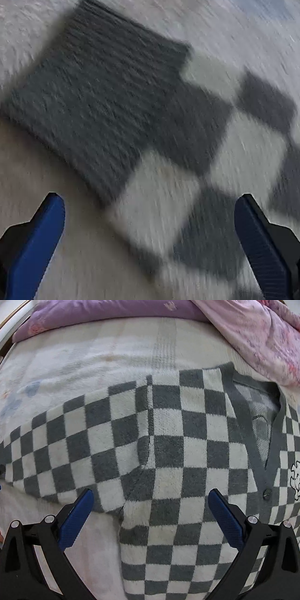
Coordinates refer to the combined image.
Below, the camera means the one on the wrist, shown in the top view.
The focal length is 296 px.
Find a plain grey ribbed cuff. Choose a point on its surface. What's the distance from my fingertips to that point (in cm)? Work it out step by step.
Where the fingertips would meet: pixel (150, 200), depth ≈ 13.1 cm
Plain grey ribbed cuff: pixel (98, 91), depth ≈ 14.5 cm
Ahead = object depth - fingertip depth = 14.5 - 13.1 = 1.4 cm
Right of the fingertips ≈ -2.6 cm
Down from the fingertips ≈ -5.0 cm
Straight-line distance = √(ahead² + right² + down²) = √(1.4² + (-2.6)² + (-5.0)²) = 5.8 cm
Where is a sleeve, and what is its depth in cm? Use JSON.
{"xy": [246, 159], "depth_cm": 16.3}
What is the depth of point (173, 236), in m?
0.141
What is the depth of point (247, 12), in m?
0.190
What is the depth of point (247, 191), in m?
0.158
